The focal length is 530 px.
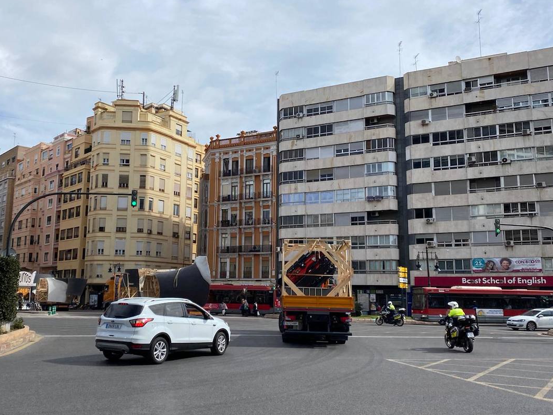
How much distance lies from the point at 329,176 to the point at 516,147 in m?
17.9

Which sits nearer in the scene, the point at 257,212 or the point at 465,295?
the point at 465,295

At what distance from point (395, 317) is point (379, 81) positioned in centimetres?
3068

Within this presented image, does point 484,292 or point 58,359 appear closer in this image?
point 58,359

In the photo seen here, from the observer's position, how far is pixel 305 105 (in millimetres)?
59775

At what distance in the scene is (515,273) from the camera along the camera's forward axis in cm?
4868

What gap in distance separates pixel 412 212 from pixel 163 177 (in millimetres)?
31930

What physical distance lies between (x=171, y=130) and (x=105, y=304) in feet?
94.5

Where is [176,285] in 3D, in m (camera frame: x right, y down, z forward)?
(-6.29, 4.91, 33.09)

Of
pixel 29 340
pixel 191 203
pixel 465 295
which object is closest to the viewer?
pixel 29 340

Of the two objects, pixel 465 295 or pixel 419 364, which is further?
pixel 465 295

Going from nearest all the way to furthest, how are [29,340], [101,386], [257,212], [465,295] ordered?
[101,386], [29,340], [465,295], [257,212]

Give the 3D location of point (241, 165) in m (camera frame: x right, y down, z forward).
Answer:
(-4.14, -5.04, 63.27)

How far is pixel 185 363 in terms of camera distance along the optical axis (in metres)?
12.4

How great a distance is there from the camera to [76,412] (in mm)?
6966

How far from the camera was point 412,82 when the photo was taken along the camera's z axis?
56.0m

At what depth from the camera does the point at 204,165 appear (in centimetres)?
6959

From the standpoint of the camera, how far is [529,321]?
33.5m

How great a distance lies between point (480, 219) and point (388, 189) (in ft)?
29.7

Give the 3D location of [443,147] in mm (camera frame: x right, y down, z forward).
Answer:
(16321, -5893, 53362)

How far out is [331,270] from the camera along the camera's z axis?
20.3 meters

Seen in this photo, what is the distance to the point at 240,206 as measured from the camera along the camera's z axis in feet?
204

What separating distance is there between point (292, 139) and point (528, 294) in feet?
95.2
